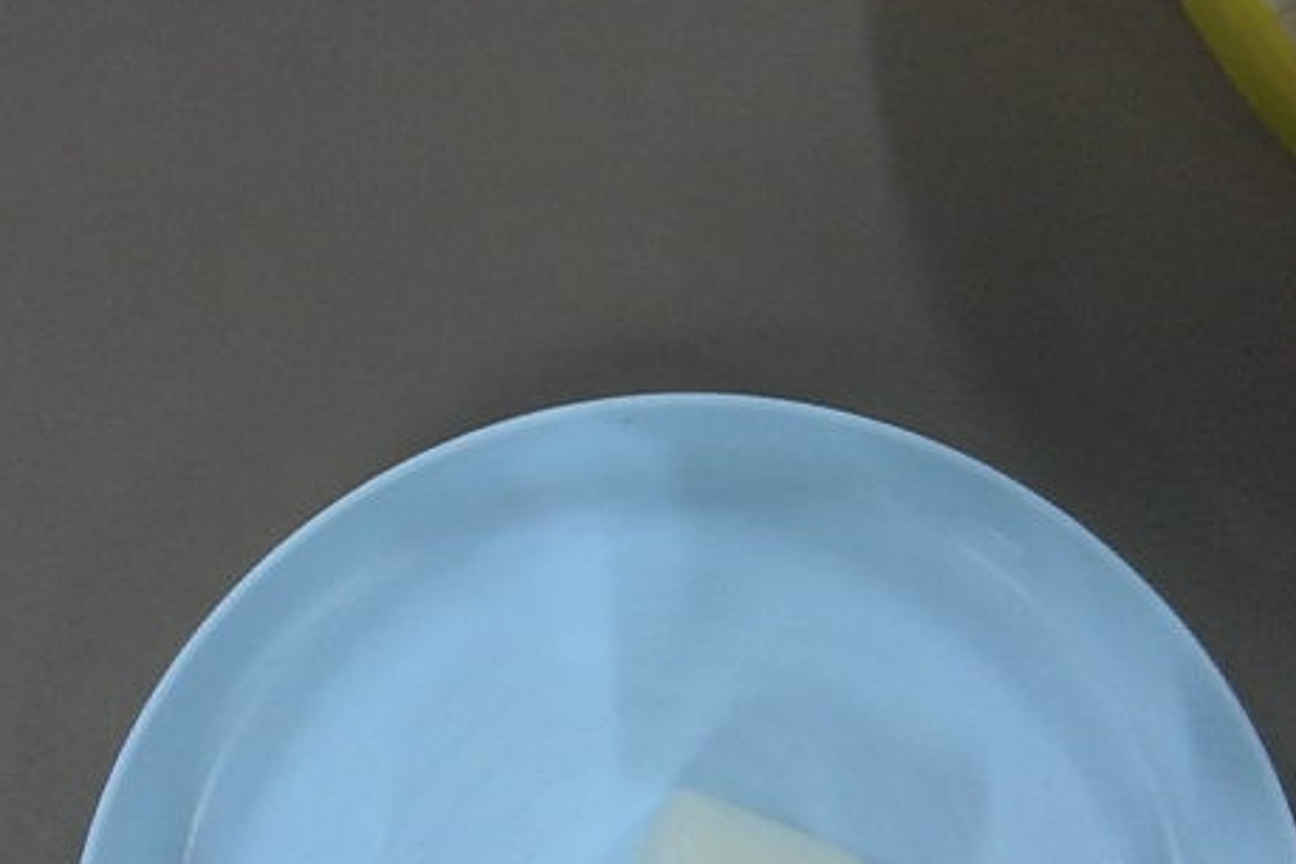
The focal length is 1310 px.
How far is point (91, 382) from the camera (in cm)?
21.4
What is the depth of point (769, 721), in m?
0.211
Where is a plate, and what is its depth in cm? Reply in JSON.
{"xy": [385, 789], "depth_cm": 20.9}
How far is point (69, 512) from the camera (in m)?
0.214
